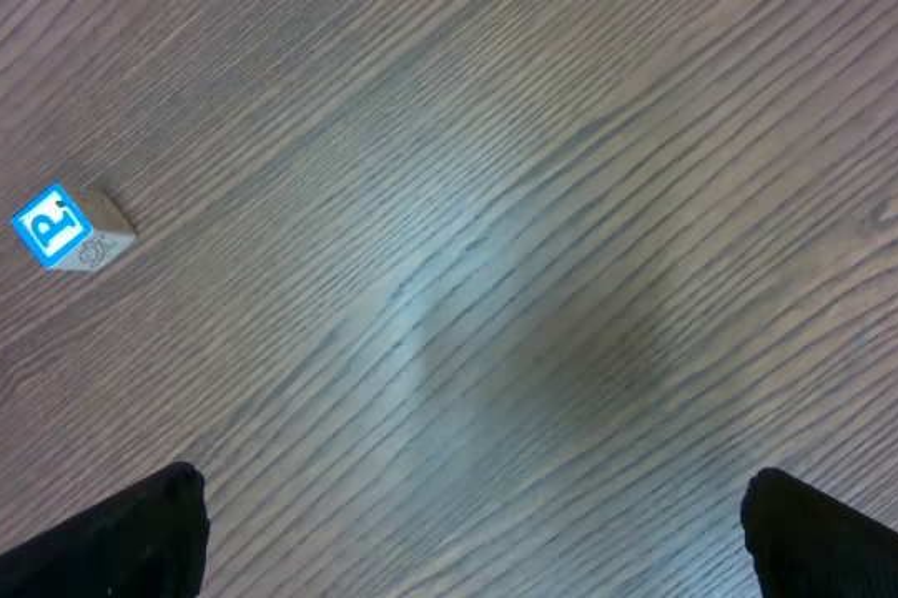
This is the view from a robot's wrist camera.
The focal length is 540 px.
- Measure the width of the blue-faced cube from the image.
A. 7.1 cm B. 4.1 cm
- B. 4.1 cm
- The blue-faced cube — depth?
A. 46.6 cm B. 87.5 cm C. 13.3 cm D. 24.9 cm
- D. 24.9 cm
